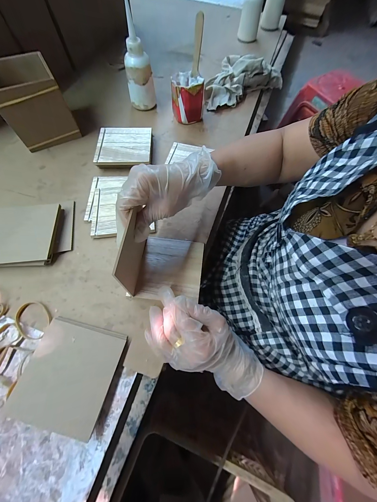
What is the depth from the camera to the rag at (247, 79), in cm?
49.2
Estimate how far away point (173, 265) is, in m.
0.306
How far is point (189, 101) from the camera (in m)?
0.407
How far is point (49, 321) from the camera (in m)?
0.267
